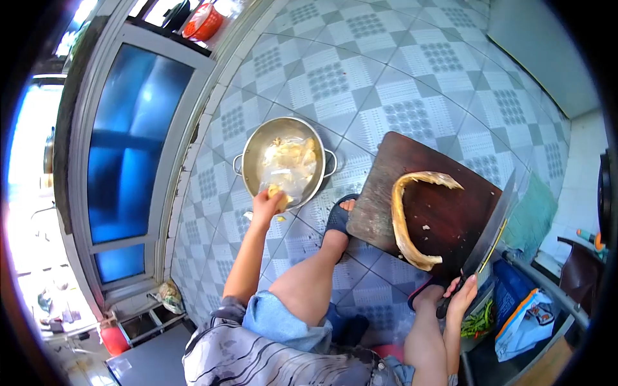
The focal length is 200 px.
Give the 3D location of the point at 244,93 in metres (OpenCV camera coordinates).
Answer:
(-0.290, -0.451, 0.733)

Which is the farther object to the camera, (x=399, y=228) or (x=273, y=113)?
(x=273, y=113)

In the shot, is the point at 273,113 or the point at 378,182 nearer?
the point at 378,182

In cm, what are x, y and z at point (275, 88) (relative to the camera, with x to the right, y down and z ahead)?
(-14.2, -42.9, 67.4)

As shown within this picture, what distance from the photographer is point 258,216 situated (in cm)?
46.0

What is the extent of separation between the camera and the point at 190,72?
23.05 inches

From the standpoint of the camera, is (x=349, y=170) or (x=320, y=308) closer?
(x=320, y=308)

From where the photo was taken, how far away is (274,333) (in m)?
0.206

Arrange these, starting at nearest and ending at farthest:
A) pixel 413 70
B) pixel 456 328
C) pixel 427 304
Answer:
pixel 456 328 → pixel 427 304 → pixel 413 70

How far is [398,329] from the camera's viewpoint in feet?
1.794

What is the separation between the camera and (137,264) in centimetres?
90.5

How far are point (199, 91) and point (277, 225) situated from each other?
67.7 cm

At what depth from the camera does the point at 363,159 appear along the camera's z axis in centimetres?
59.3

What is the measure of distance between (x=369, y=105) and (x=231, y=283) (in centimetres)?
63.2

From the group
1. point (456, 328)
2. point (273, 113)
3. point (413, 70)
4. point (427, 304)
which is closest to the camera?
point (456, 328)

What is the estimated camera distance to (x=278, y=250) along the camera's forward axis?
2.369 feet

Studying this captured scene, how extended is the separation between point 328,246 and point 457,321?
378mm

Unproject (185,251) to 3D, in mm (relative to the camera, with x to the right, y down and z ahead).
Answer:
(-747, 311, 971)

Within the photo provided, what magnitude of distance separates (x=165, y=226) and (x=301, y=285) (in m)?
1.024

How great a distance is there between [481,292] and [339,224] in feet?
1.926

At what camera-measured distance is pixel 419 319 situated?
0.380 metres

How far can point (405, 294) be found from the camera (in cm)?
56.1

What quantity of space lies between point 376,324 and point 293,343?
1.875ft
